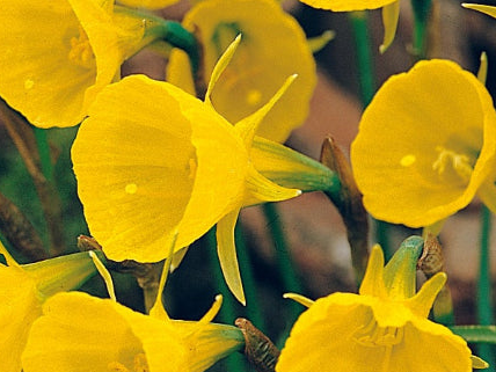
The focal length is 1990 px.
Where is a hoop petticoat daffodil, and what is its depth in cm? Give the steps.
Location: (177, 170)
Opposite edges: (73, 161), (329, 187)
Apparent size = sqrt((329 - 73)**2 + (187 - 161)**2) = 257 px
True size ~ 3.4 cm
Depth = focal length * true size / apparent size = 1990 * 3.4 / 257 = 26.3 cm
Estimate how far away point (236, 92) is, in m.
0.318
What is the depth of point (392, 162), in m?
0.277
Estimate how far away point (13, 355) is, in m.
0.261
